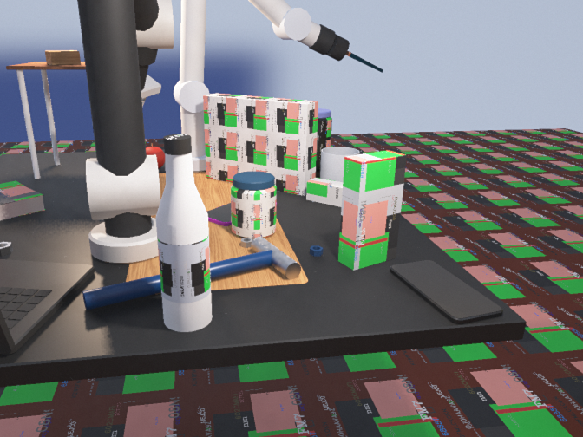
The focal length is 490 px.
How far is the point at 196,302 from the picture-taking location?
579 millimetres

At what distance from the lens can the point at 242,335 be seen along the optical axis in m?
0.586

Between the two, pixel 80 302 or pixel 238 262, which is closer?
pixel 80 302

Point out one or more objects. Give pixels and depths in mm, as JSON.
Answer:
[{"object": "box", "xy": [261, 139], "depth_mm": 1097}, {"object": "bottle", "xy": [183, 242], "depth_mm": 547}, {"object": "nut", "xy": [2, 249], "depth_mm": 765}]

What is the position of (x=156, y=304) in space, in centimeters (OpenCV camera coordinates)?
(-17.9, 11.4, 64.5)

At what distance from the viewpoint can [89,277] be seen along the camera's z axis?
2.316 feet

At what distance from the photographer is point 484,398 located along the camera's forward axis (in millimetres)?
1600

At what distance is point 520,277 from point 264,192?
1.965 m

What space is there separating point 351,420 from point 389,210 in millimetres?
957

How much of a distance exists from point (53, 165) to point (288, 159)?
26.45 inches

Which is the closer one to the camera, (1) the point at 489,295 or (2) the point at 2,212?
(1) the point at 489,295

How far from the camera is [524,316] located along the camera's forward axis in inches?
81.74

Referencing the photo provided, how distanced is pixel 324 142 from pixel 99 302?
780 millimetres

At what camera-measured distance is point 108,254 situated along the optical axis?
74.5cm

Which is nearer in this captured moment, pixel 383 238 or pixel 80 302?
pixel 80 302

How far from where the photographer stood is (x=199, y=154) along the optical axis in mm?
1264

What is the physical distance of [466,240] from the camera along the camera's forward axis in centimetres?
281.1

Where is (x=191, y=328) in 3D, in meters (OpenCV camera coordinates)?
(-0.121, 0.132, 0.588)
